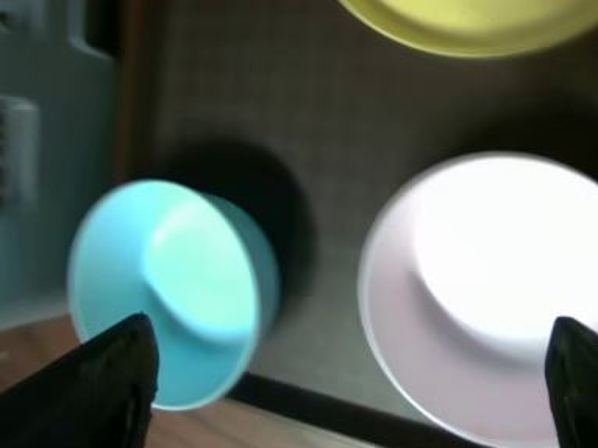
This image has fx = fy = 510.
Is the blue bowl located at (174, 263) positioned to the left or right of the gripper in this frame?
Left
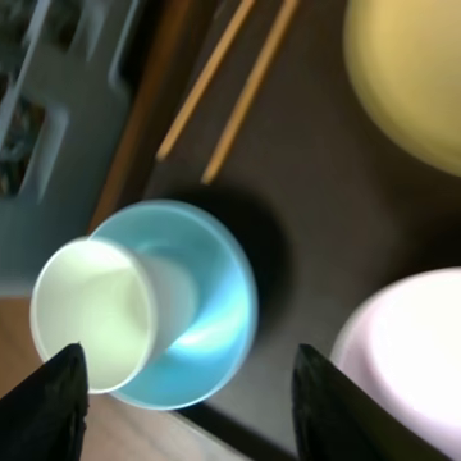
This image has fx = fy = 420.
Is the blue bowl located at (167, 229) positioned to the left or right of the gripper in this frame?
Left
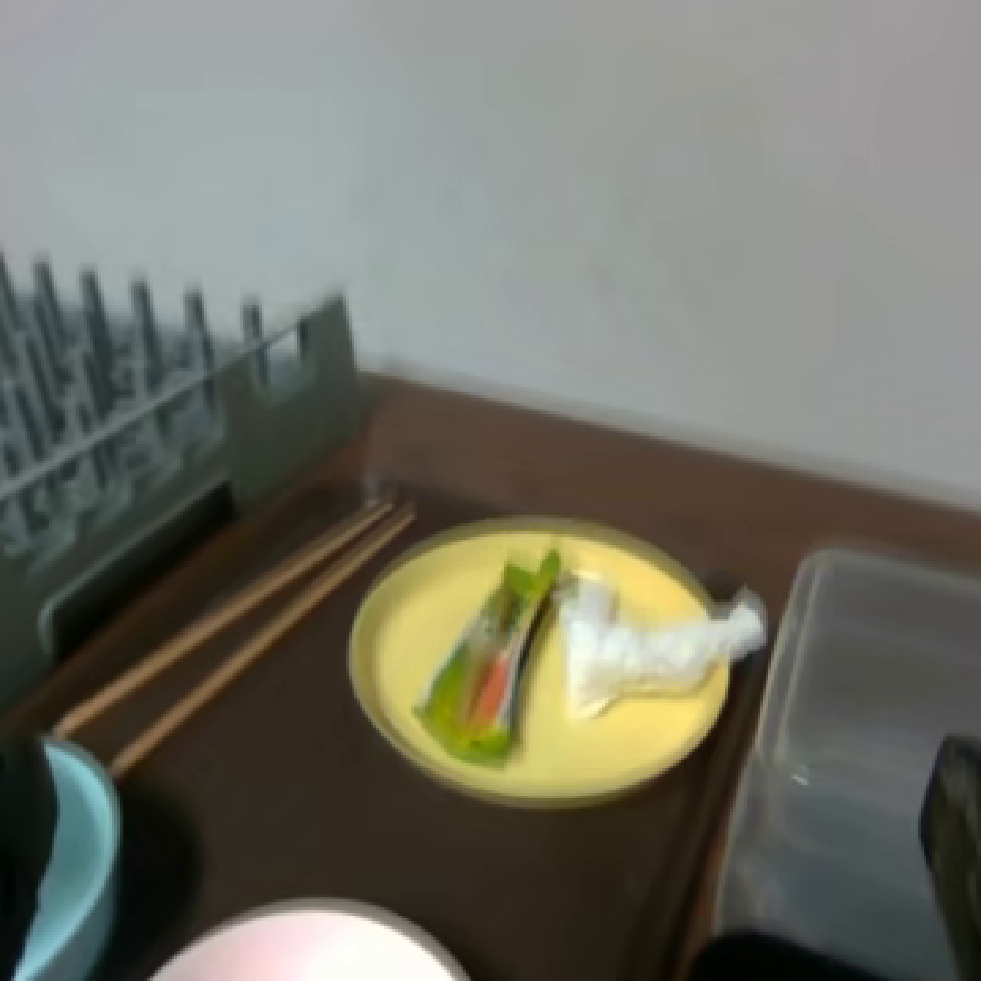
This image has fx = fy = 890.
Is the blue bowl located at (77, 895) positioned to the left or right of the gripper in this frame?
Left
